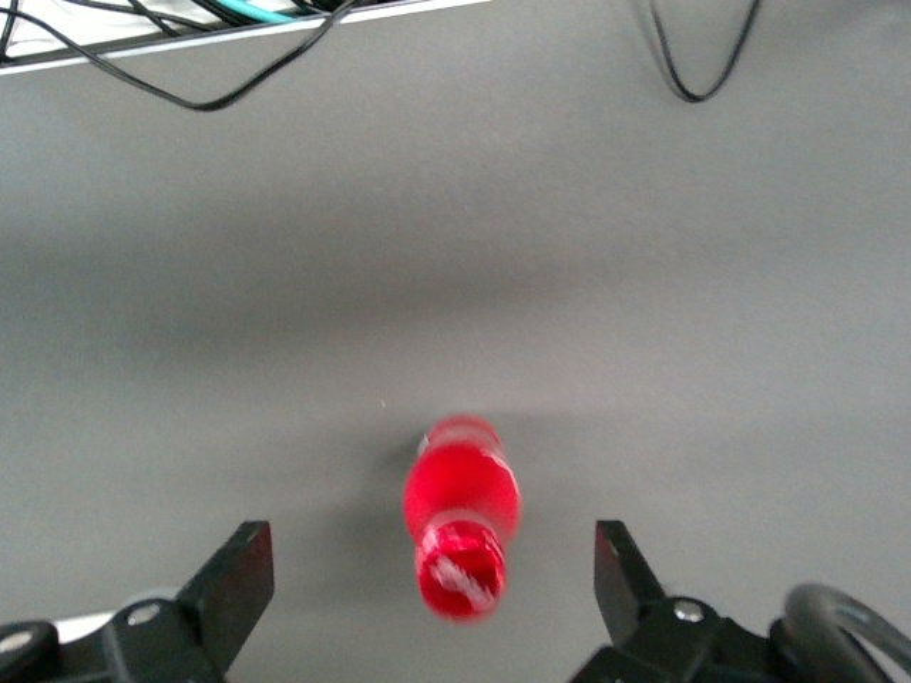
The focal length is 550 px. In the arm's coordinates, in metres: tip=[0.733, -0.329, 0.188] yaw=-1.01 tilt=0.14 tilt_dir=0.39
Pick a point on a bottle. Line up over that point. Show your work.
Bottle: at (463, 501)
Going straight down, the gripper lands at: (435, 475)
Offset right in the picture ≈ 0.011 m
Offset up in the picture ≈ -0.006 m
Picture right, in the arm's axes = (cos(yaw), sin(yaw)) = (cos(-1.01), sin(-1.01)) = (0.532, -0.847)
Picture up, in the arm's axes = (-sin(yaw), cos(yaw)) = (0.847, 0.532)
Move = offset right * picture right + offset up * picture up = 0.011 * (0.532, -0.847) + (-0.006) * (0.847, 0.532) = (0.001, -0.013) m
New position = tip + move = (0.733, -0.329) + (0.001, -0.013) = (0.734, -0.342) m
Distance to move = sqrt(0.001^2 + (-0.013)^2) = 0.013 m
Lined up before the move (within 0.02 m)? 0.013 < 0.02, so yes
